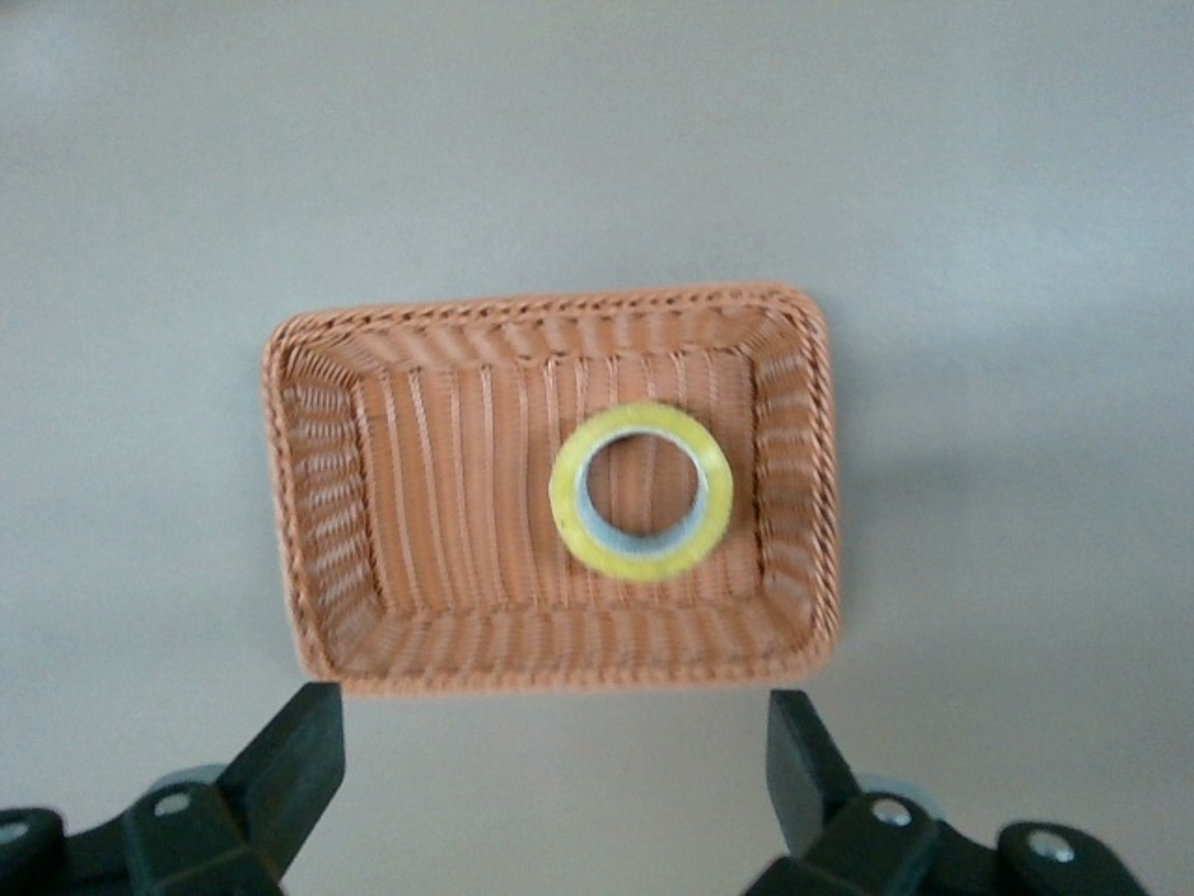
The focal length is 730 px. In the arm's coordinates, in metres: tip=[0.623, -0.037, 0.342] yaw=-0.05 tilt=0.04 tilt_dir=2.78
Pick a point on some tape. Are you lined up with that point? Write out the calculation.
Tape: pixel (610, 551)
Where the gripper would land: (607, 509)
Offset right in the image ~ 0.003 m
Offset up in the image ~ -0.019 m
Image right, in the arm's axes = (cos(yaw), sin(yaw)) = (cos(-0.05), sin(-0.05)) = (0.999, -0.050)
Image up, in the arm's axes = (-sin(yaw), cos(yaw)) = (0.050, 0.999)
Move = offset right * image right + offset up * image up = 0.003 * (0.999, -0.050) + (-0.019) * (0.050, 0.999) = (0.002, -0.019) m
Goal = tip + move = (0.623, -0.037) + (0.002, -0.019) = (0.625, -0.056) m
Length of the move = sqrt(0.002**2 + (-0.019)**2) = 0.019 m
Lined up (within 0.02 m)? 0.019 < 0.02, so yes
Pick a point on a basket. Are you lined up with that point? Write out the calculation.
Basket: pixel (420, 420)
Where the gripper would land: (607, 509)
Offset right in the image ~ -0.127 m
Offset up in the image ~ 0.064 m
Image right, in the arm's axes = (cos(yaw), sin(yaw)) = (cos(-0.05), sin(-0.05)) = (0.999, -0.050)
Image up, in the arm's axes = (-sin(yaw), cos(yaw)) = (0.050, 0.999)
Move = offset right * image right + offset up * image up = -0.127 * (0.999, -0.050) + 0.064 * (0.050, 0.999) = (-0.124, 0.070) m
Goal = tip + move = (0.623, -0.037) + (-0.124, 0.070) = (0.499, 0.033) m
Length of the move = sqrt((-0.124)**2 + 0.070**2) = 0.142 m
Lined up (within 0.02 m)? 0.142 >= 0.02, so no
